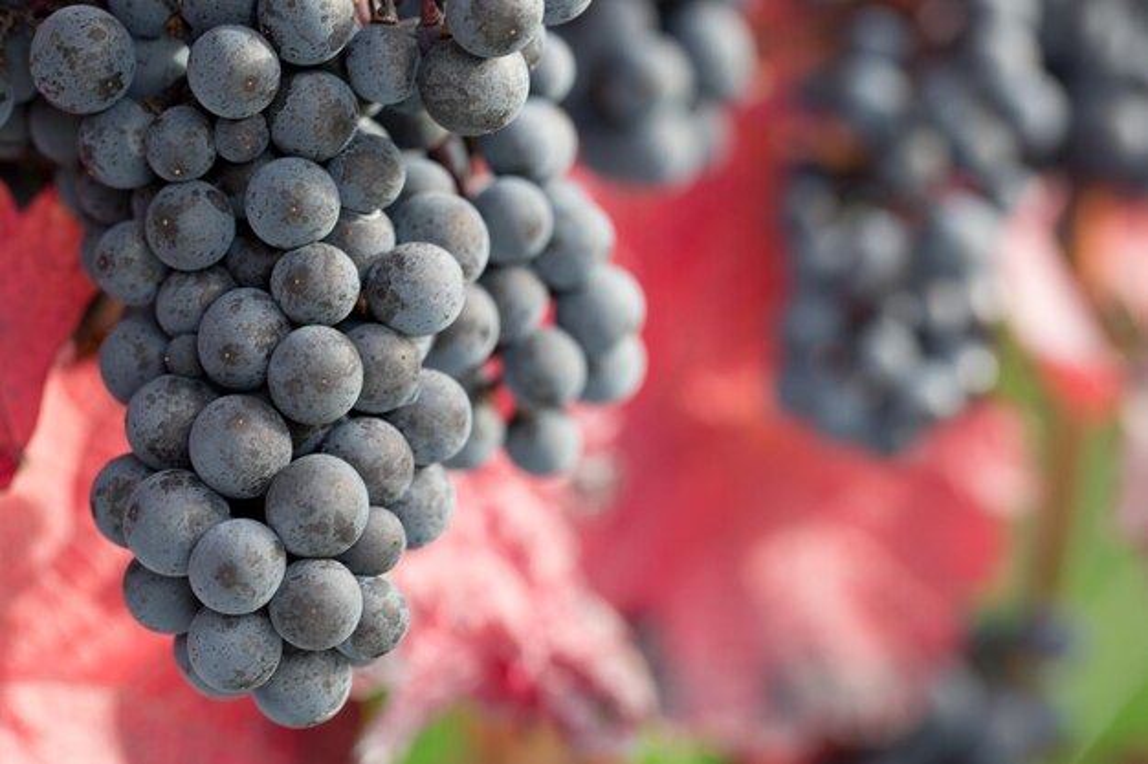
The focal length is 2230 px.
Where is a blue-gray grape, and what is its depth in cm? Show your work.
Pixel: (171, 519)
Edge pixels: (140, 561), (198, 479)
Span in pixels = sqrt((198 - 140)^2 + (561 - 479)^2) = 100 px
Physical span ≈ 1.3 cm
Distance from the camera = focal length * physical span / span in pixels = 2230 * 1.3 / 100 = 29.0 cm
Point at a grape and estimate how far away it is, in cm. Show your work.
Pixel: (574, 237)
Edge pixels: (567, 290), (580, 189)
Span in pixels = sqrt((580 - 567)^2 + (290 - 189)^2) = 102 px
Physical span ≈ 1.5 cm
Distance from the camera = focal length * physical span / span in pixels = 2230 * 1.5 / 102 = 32.8 cm
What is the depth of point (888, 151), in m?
0.49
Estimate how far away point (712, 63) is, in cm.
43.2
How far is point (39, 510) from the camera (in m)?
0.35
